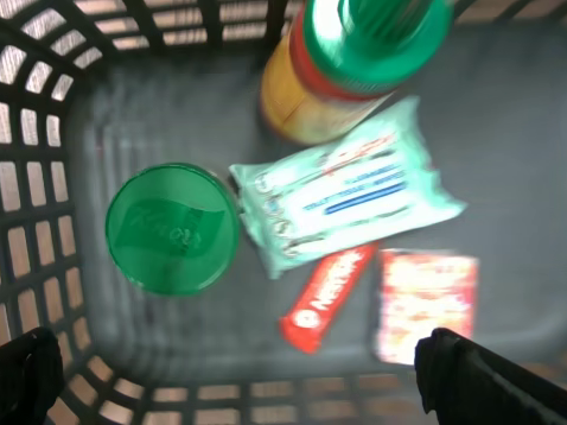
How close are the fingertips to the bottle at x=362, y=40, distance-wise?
8.8 cm
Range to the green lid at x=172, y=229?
18.5 cm
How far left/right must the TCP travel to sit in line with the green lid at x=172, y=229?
3.5 cm to the left
